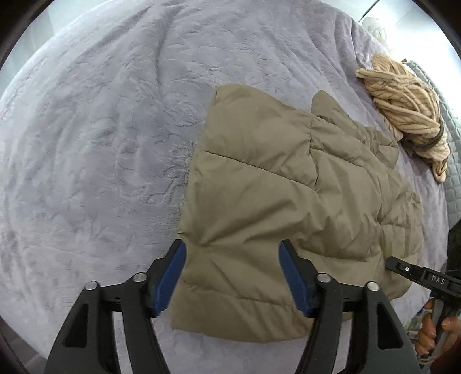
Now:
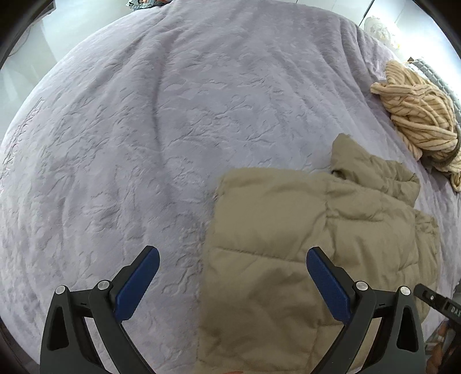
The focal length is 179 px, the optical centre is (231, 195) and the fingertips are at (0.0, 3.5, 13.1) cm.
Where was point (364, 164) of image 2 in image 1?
[341, 115]
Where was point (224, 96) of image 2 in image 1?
[218, 56]
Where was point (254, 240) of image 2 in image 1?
[242, 147]
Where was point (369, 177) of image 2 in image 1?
[346, 124]
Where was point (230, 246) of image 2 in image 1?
[218, 151]
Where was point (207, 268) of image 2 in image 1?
[194, 171]
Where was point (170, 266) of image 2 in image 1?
[158, 176]
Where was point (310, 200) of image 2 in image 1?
[295, 126]
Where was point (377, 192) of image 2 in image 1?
[358, 141]
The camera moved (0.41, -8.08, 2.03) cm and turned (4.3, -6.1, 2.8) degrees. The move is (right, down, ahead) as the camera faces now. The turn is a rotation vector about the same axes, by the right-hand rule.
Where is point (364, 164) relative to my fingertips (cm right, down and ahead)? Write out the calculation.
Match in image 1: (341, 115)
Lens distortion: too large to triangulate
Estimated depth ≈ 22.7 cm
Right of the camera ≈ 21.6 cm
Down from the camera ≈ -5.0 cm
From the fingertips = (right, down, depth) − fingertips = (21.6, -5.0, 22.7) − (0.0, 3.5, 13.1) = (21.6, -8.5, 9.6) cm
Between the fingers? no
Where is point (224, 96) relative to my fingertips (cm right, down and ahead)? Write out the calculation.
Match in image 1: (218, 56)
Lens distortion: too large to triangulate
Estimated depth ≈ 26.2 cm
Right of the camera ≈ -1.2 cm
Down from the camera ≈ -16.5 cm
From the fingertips = (right, down, depth) − fingertips = (-1.2, -16.5, 26.2) − (0.0, 3.5, 13.1) = (-1.2, -20.0, 13.1) cm
Between the fingers? no
